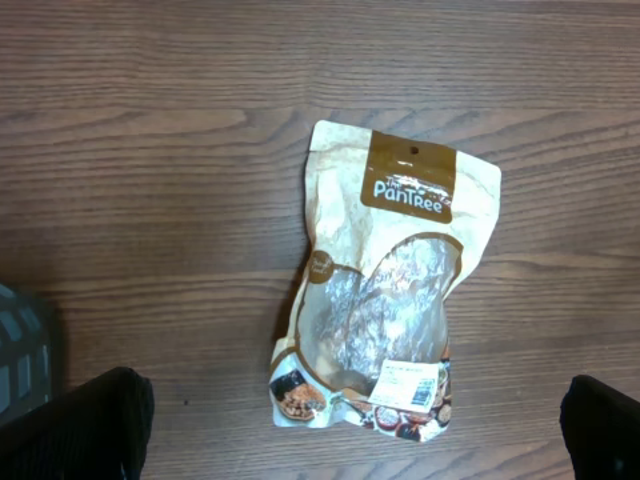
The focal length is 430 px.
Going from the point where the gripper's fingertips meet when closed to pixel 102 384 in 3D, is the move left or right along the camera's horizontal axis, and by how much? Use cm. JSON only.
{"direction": "left", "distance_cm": 4.8}

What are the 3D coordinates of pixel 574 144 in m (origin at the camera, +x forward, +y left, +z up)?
(0.353, -0.217, 0.082)

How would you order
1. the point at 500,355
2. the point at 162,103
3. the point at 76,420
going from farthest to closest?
the point at 500,355, the point at 162,103, the point at 76,420

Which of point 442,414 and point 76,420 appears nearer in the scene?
point 76,420

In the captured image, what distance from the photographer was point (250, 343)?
33.7 cm

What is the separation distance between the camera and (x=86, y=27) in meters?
0.324

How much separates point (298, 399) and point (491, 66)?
0.302m

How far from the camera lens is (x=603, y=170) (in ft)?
1.166

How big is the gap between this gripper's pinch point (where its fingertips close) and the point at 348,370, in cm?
21.5

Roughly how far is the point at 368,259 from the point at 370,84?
0.141 meters

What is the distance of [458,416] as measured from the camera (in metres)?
0.351

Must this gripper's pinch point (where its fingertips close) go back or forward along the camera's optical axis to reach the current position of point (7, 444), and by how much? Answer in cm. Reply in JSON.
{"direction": "back", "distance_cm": 3.0}

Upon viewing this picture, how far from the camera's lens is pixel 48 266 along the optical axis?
32.5cm

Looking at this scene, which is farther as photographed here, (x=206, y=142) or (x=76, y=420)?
(x=206, y=142)

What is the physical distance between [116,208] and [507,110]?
31.6cm

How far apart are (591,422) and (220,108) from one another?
312 millimetres

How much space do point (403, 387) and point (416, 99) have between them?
22.2cm

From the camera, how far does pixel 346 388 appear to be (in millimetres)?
303

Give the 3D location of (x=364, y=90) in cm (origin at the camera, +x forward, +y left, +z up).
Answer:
(33.9, -3.6, 11.8)

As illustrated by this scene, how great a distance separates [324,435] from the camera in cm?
34.3

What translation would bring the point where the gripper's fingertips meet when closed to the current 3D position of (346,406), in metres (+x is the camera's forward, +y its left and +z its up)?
(0.215, -0.012, -0.085)

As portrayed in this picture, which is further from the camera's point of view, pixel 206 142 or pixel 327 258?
pixel 206 142

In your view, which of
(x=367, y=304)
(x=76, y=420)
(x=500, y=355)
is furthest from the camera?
(x=500, y=355)

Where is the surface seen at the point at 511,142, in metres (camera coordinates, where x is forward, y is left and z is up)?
(0.349, -0.160, 0.082)

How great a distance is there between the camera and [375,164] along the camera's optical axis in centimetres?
31.4

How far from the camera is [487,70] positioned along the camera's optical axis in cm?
34.6

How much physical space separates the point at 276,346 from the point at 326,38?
9.31 inches
